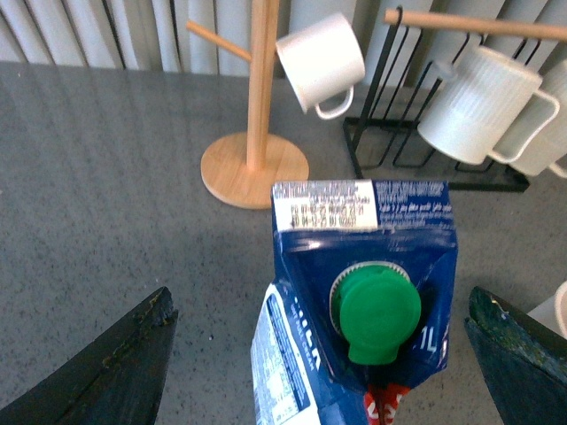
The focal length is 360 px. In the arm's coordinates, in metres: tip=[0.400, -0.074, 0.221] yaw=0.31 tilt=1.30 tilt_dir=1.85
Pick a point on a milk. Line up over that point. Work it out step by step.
Milk: pixel (362, 292)
Spot straight below the gripper: (302, 327)
Offset right in the image ≈ 0.019 m
Offset up in the image ≈ 0.010 m
Image right, in the arm's axes = (cos(yaw), sin(yaw)) = (cos(0.31), sin(0.31)) = (0.952, 0.305)
Image up, in the arm's axes = (-sin(yaw), cos(yaw)) = (-0.305, 0.952)
Move = offset right * image right + offset up * image up = 0.019 * (0.952, 0.305) + 0.010 * (-0.305, 0.952) = (0.015, 0.015) m
New position = tip + move = (0.400, -0.074) + (0.015, 0.015) = (0.415, -0.059) m
Distance to move = sqrt(0.015^2 + 0.015^2) = 0.021 m
Already lined up (within 0.02 m)? 0.021 >= 0.02, so no
